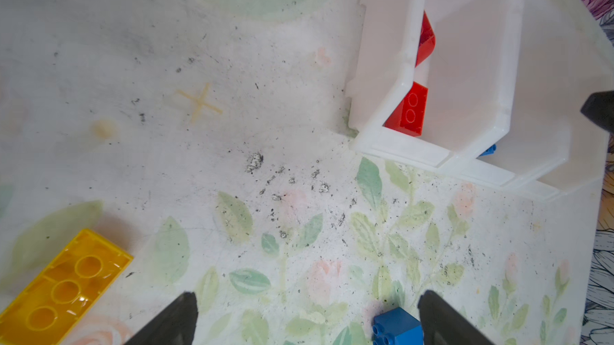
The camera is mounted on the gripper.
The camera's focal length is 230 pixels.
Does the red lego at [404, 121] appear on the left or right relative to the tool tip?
Right

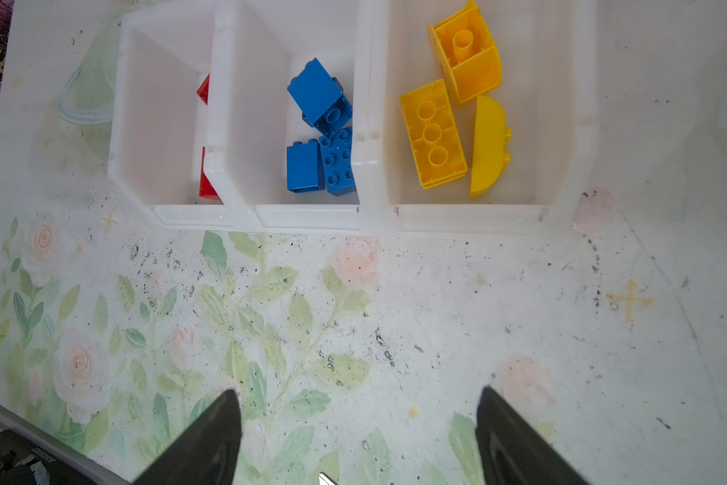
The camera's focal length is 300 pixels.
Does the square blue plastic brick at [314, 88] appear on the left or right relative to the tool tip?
Left

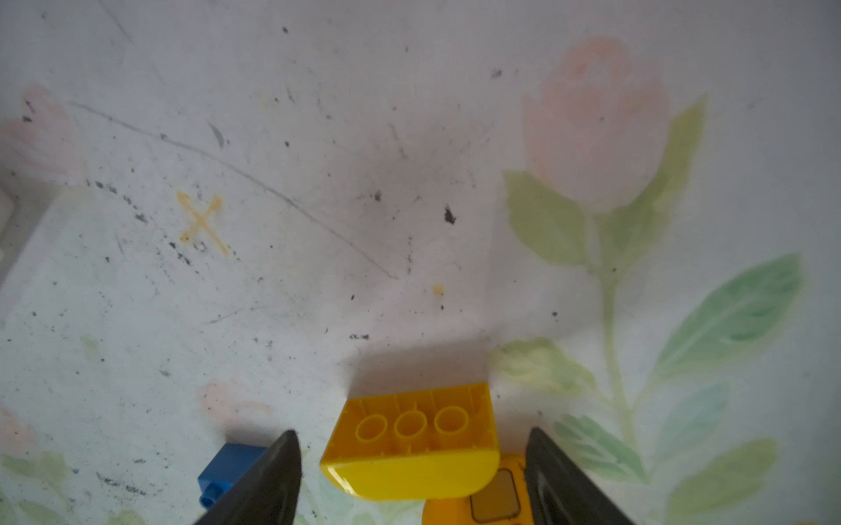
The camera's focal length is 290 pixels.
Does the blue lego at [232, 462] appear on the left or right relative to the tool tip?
Left

